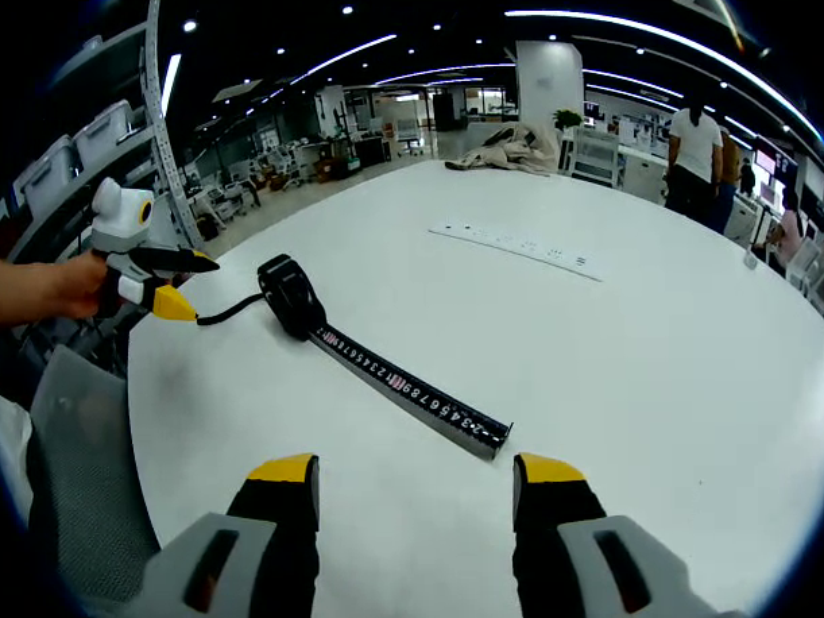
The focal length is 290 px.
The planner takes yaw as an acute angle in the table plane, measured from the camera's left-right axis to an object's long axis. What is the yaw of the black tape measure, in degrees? About 37 degrees.
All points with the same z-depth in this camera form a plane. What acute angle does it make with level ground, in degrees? About 51 degrees.
